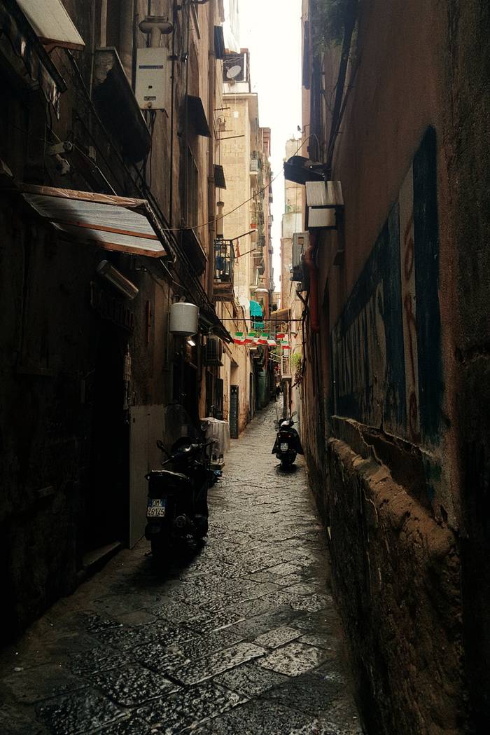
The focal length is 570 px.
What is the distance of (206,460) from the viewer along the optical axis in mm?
8422

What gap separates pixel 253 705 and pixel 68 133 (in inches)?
165

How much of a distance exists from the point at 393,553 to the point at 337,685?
147 centimetres

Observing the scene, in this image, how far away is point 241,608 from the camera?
4043 millimetres

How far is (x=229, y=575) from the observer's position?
4848 mm

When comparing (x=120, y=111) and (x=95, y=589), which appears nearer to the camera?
(x=95, y=589)

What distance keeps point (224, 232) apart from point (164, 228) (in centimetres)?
1845

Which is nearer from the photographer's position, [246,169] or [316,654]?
[316,654]

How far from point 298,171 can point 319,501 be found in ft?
13.3

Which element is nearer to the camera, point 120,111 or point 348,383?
point 348,383

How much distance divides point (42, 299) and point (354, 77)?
255cm

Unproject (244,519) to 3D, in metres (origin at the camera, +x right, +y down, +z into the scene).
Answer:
(0.00, 1.95, 7.27)

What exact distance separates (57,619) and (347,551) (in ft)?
6.87

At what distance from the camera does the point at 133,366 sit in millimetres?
6461

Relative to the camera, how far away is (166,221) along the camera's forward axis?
8.83 metres

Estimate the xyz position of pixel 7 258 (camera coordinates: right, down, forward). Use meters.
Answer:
(-1.46, -0.67, 3.48)

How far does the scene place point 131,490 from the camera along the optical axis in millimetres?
5961

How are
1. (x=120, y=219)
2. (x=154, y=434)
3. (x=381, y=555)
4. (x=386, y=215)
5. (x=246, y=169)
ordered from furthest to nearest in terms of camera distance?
(x=246, y=169) → (x=154, y=434) → (x=120, y=219) → (x=386, y=215) → (x=381, y=555)

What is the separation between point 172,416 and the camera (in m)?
7.93

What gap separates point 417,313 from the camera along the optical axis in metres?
1.82

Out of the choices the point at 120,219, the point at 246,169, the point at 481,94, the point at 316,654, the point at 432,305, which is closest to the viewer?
the point at 481,94

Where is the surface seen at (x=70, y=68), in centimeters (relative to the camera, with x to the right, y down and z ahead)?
(-144, -247, 468)

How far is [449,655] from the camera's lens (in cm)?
129
